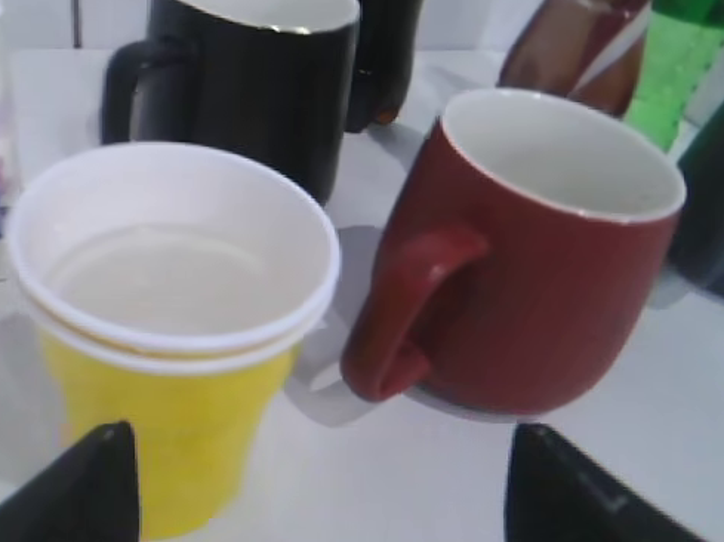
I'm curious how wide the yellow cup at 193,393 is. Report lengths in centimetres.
6.2 centimetres, roughly.

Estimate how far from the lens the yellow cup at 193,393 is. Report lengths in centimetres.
It's roughly 14.5 centimetres from the lens.

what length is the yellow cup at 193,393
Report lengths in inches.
around 3.5 inches

